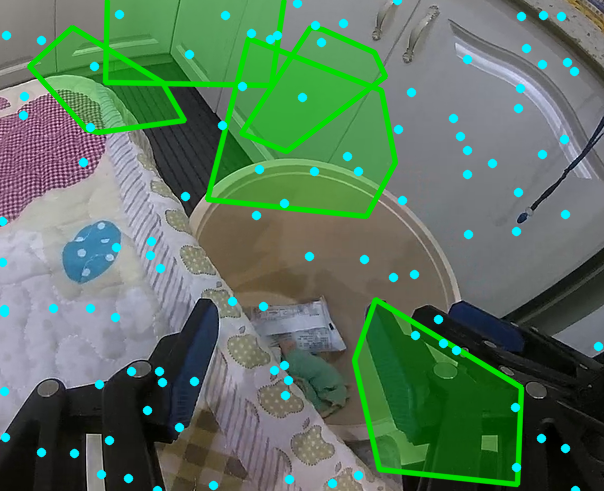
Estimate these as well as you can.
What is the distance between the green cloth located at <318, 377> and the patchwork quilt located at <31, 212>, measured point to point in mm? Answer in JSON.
{"answer_mm": 355}
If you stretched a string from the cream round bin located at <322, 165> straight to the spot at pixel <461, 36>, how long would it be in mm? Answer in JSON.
{"answer_mm": 299}
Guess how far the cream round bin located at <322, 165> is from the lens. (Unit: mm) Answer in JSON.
{"answer_mm": 338}
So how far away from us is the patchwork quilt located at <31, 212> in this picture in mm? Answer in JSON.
{"answer_mm": 130}
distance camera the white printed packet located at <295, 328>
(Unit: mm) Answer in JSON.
{"answer_mm": 443}
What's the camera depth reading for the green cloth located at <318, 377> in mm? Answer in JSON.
{"answer_mm": 386}
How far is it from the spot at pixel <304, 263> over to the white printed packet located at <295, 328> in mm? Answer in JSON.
{"answer_mm": 91}
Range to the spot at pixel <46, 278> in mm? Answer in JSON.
{"answer_mm": 118}
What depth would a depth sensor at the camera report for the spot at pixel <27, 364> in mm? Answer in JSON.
{"answer_mm": 95}
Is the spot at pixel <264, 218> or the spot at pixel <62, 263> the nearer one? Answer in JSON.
{"answer": "spot at pixel <62, 263>"}
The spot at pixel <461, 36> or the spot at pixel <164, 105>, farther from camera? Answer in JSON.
{"answer": "spot at pixel <164, 105>"}
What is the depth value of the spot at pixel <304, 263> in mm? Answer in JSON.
{"answer_mm": 442}
